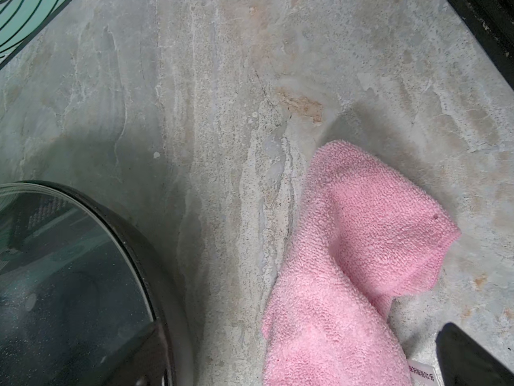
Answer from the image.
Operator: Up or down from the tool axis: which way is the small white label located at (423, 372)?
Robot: Down
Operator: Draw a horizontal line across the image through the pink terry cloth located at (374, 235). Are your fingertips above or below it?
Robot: Below
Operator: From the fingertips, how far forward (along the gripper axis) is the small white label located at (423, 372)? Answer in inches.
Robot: 2.7 inches
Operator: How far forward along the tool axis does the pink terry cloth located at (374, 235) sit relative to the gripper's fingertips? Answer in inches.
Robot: 4.4 inches
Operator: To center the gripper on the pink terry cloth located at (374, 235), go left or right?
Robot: Right
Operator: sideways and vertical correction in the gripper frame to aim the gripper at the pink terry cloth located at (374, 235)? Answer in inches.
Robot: Right 2.3 inches, then down 1.5 inches
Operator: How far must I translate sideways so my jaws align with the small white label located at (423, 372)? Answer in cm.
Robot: Right 9.8 centimetres
